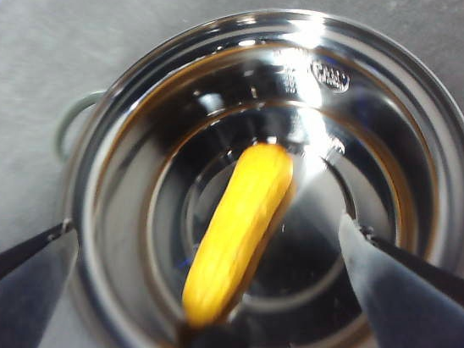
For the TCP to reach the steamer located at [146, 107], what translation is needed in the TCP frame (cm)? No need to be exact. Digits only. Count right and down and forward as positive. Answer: -5, -1, 15
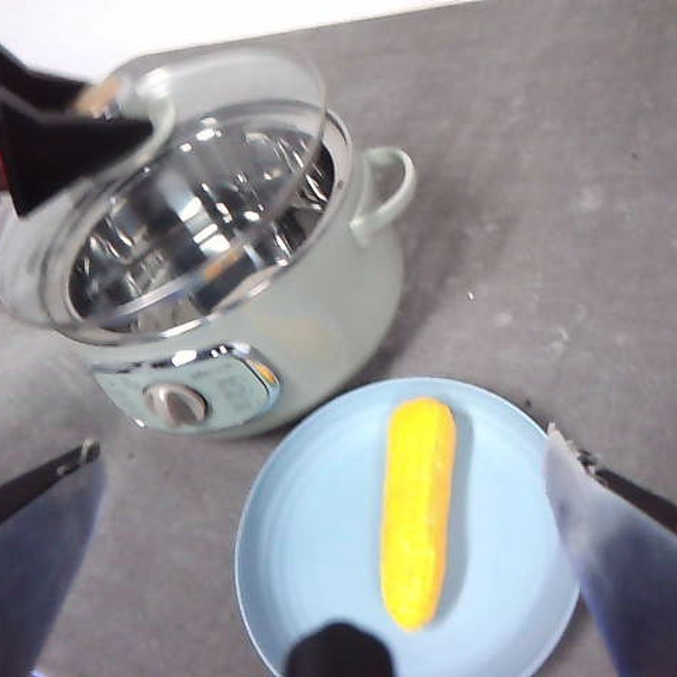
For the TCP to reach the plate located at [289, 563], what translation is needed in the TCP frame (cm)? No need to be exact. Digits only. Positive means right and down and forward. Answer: -2, 20, 19
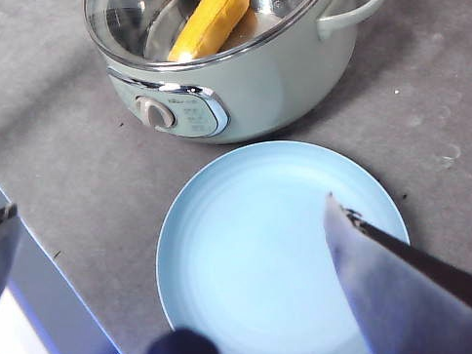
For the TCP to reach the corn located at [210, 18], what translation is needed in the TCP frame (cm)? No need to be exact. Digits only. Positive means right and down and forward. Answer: 3, -2, 32
